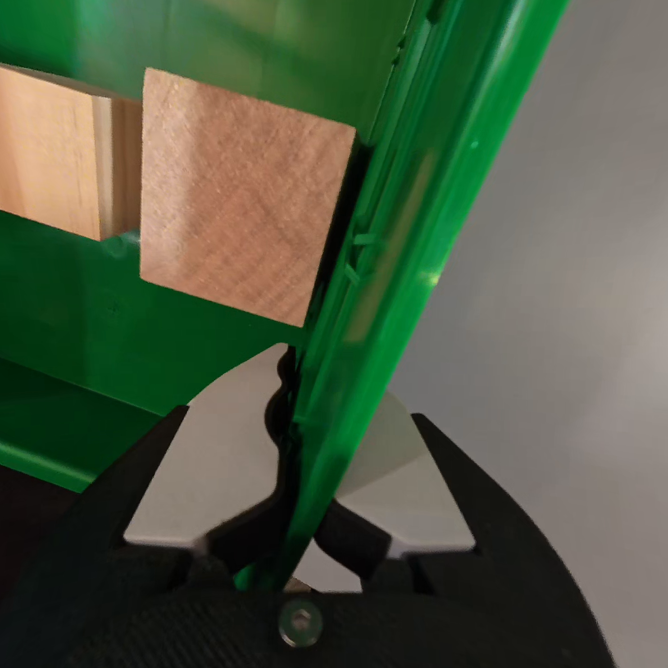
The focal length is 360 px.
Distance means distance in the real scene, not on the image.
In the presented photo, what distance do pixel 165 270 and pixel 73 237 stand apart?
0.091 m

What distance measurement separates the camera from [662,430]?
177 millimetres

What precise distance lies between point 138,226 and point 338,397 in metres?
0.110

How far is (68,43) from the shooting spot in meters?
0.129

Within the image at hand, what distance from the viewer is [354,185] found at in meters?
0.131

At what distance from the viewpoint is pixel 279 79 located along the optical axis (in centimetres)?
13.0

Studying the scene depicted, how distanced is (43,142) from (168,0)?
6.3cm

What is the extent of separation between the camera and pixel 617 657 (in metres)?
0.245

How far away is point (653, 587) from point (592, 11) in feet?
0.922

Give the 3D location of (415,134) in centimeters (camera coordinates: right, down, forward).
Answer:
(1.4, -3.5, 7.2)

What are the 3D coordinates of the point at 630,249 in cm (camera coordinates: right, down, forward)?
(11.1, -3.0, 15.3)

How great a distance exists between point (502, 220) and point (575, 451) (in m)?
0.123

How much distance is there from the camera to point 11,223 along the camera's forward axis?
0.155m

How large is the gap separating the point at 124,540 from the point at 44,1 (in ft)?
0.564

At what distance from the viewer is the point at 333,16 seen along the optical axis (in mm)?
123

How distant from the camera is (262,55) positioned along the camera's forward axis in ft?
0.420

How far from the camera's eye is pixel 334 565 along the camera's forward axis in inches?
10.61

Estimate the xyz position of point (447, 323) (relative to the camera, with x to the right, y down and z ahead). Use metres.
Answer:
(0.052, -0.003, 0.177)
